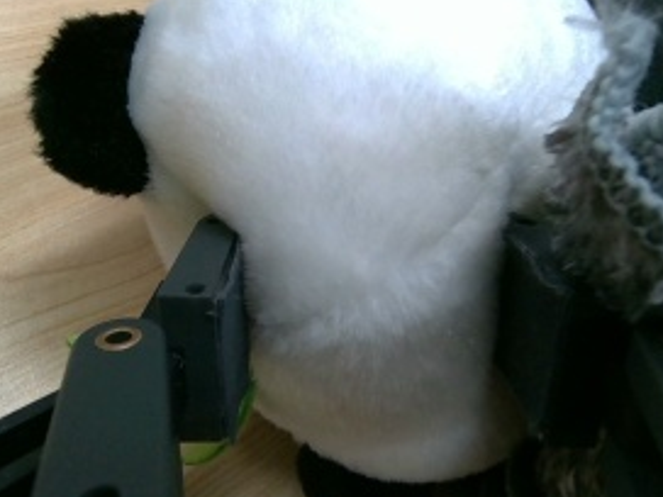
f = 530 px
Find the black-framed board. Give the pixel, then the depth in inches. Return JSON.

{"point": null, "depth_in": null}

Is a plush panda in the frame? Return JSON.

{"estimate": true}

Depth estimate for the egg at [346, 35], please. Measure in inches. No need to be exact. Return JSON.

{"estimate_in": null}

